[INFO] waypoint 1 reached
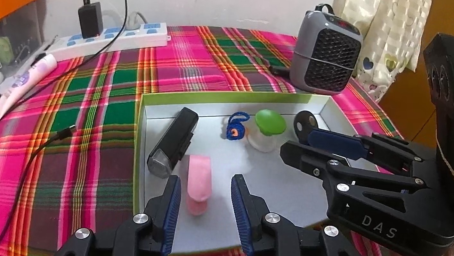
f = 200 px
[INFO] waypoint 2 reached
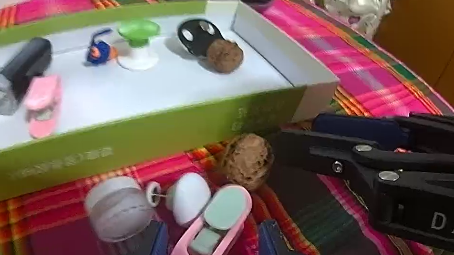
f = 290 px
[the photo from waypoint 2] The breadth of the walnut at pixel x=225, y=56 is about 2.9 centimetres.
